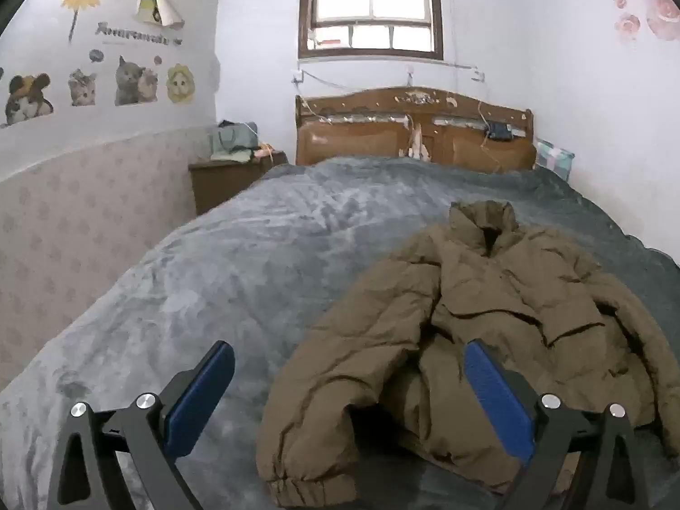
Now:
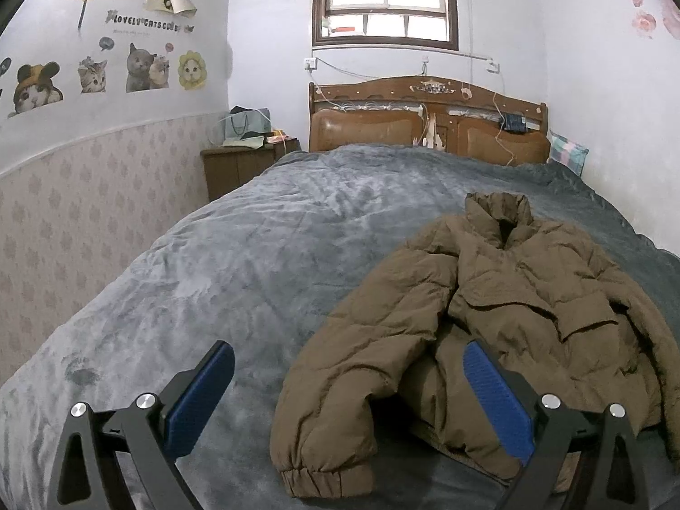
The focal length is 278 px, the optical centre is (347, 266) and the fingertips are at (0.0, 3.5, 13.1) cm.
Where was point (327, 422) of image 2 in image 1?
[309, 432]
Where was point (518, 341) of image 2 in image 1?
[500, 348]
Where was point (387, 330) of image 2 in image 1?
[370, 341]
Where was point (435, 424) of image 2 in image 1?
[419, 433]
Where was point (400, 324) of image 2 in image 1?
[383, 334]
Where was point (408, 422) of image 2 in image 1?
[391, 432]
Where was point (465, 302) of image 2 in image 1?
[447, 311]
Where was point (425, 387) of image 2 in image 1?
[407, 397]
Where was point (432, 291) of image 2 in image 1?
[414, 301]
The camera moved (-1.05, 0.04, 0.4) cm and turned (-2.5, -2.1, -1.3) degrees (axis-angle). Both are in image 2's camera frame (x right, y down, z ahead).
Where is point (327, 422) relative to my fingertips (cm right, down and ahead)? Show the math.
In image 1: (309, 432)
Lens distortion: too large to triangulate
Estimated depth ≈ 18.7 cm
Right of the camera ≈ -1.5 cm
Down from the camera ≈ 11.9 cm
Offset = (right, down, depth) − fingertips = (-1.5, 11.9, 18.7) − (0.0, 3.5, 13.1) = (-1.5, 8.4, 5.6) cm
Would the fingertips close on that exact spot? no
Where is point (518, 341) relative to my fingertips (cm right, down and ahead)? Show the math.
In image 1: (500, 348)
Lens distortion: too large to triangulate
Estimated depth ≈ 24.8 cm
Right of the camera ≈ 18.2 cm
Down from the camera ≈ 8.0 cm
Offset = (right, down, depth) − fingertips = (18.2, 8.0, 24.8) − (0.0, 3.5, 13.1) = (18.2, 4.5, 11.7) cm
Would the fingertips close on that exact spot? no
